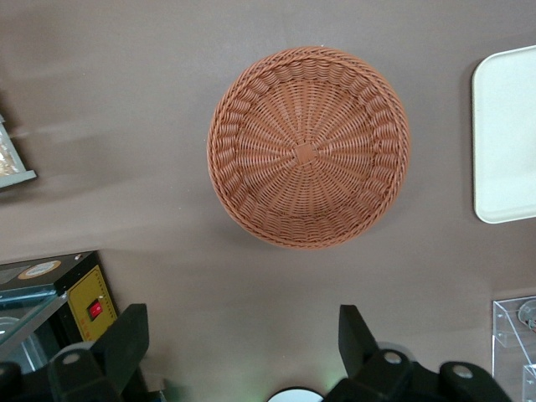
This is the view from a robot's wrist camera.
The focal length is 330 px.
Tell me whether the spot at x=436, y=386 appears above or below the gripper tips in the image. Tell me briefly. The spot at x=436, y=386 appears below the gripper tips in the image.
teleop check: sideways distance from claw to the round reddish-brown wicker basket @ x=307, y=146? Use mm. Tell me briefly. Estimate: 73 mm to the right.
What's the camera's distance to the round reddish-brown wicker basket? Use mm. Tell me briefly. Maybe 507 mm.
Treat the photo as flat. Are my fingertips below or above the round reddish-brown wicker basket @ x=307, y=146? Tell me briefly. The fingertips appear below the round reddish-brown wicker basket @ x=307, y=146 in the photo.
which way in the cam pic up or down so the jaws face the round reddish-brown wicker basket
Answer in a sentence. Move up in the image.
